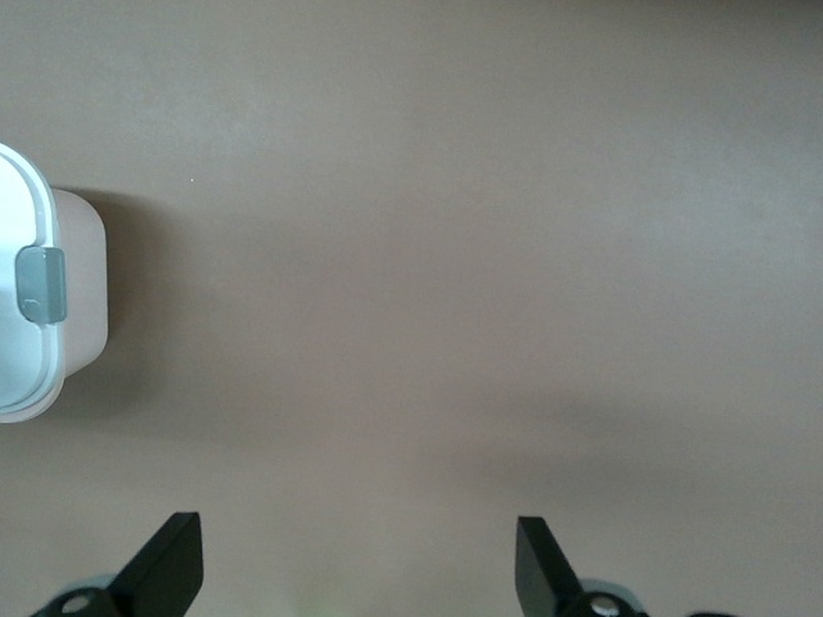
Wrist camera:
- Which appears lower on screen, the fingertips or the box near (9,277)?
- the fingertips
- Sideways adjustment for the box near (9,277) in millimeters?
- left 314 mm
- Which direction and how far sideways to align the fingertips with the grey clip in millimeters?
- left 289 mm
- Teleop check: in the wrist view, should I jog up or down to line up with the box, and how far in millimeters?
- up 74 mm
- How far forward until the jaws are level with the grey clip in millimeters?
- approx. 296 mm
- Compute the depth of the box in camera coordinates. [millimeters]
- approx. 446 mm
